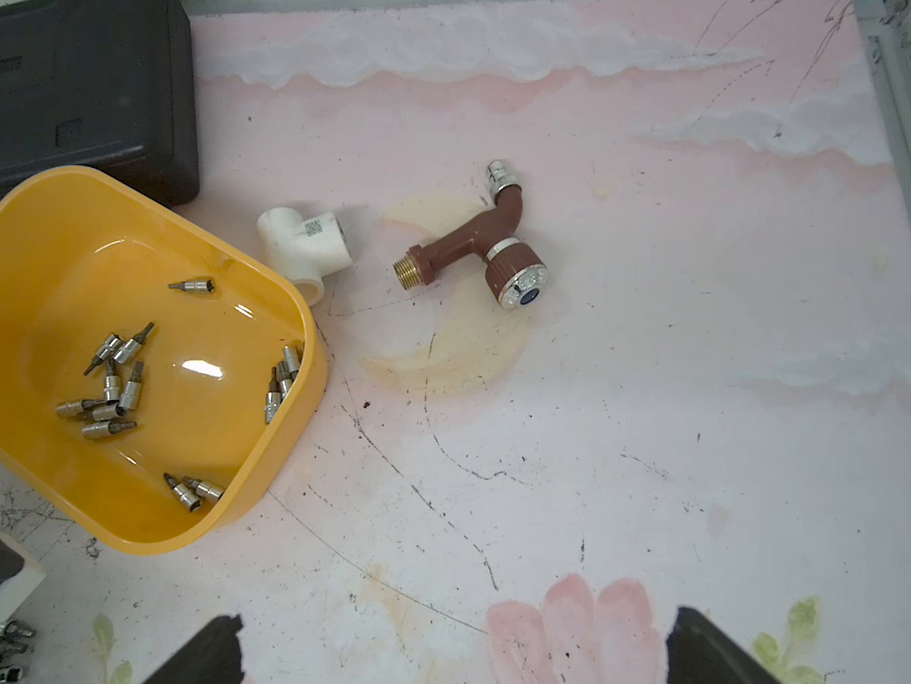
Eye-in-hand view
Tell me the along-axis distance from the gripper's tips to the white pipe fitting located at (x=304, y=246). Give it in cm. 25.2
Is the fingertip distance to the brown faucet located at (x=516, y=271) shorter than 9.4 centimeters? Nope.
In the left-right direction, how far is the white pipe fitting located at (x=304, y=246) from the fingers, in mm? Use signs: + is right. -102
